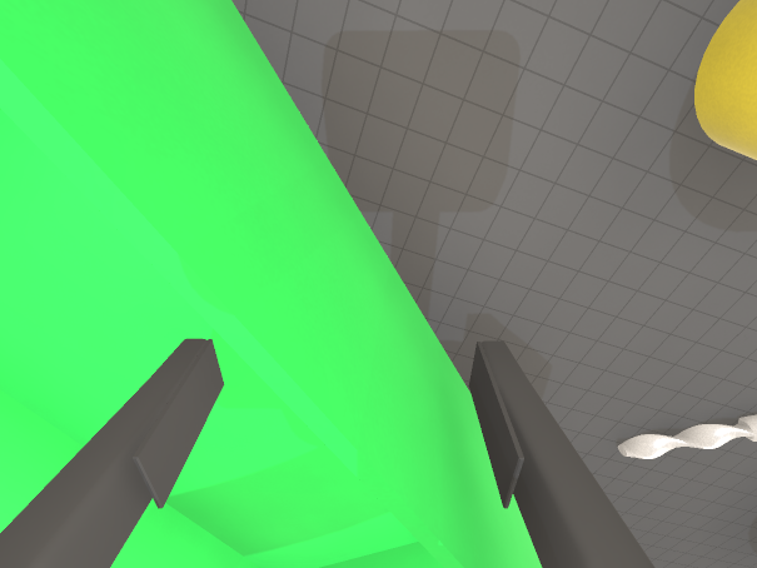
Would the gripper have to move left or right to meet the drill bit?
right
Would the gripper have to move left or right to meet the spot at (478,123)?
right
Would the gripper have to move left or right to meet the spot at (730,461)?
right
